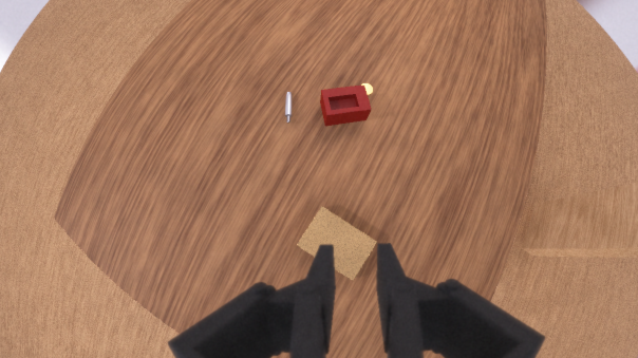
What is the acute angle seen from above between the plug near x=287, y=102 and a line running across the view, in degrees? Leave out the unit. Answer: 88
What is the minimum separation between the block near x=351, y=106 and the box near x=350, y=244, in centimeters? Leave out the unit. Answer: 12
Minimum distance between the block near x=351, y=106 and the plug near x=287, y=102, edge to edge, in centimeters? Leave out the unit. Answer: 4
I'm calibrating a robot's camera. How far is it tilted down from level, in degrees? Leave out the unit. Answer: 78
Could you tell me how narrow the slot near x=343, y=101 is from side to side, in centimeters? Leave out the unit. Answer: 2
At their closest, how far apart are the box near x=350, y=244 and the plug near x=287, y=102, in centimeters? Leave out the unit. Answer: 13
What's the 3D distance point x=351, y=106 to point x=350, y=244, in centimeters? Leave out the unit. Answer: 20
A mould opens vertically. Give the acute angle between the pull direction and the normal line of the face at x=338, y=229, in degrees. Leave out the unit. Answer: 0
